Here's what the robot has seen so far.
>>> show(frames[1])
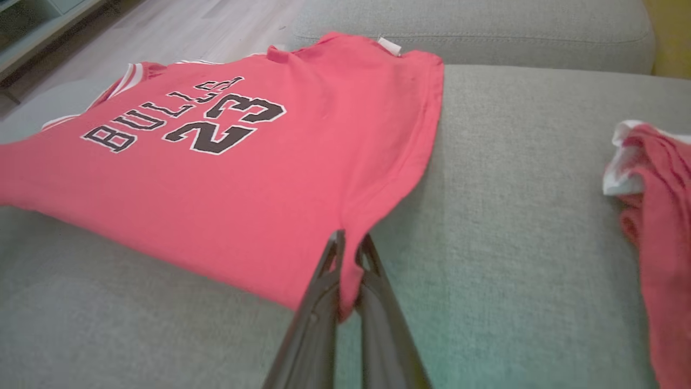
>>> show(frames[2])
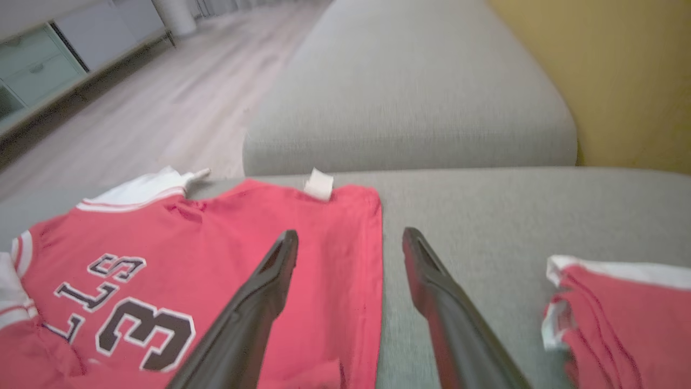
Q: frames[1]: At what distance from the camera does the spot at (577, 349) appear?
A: About 0.122 m.
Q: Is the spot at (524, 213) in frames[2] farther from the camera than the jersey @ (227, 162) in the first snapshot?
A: Yes.
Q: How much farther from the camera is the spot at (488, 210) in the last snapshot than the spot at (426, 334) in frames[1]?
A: 0.104 m.
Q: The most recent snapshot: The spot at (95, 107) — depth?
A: About 1.669 m.
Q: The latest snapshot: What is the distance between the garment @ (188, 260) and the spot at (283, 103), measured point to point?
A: About 0.348 m.
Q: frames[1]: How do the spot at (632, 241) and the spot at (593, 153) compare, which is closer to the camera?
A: The spot at (632, 241).
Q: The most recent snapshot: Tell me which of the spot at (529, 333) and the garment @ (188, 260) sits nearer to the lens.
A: The spot at (529, 333).
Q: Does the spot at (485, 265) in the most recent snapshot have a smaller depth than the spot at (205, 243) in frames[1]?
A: No.
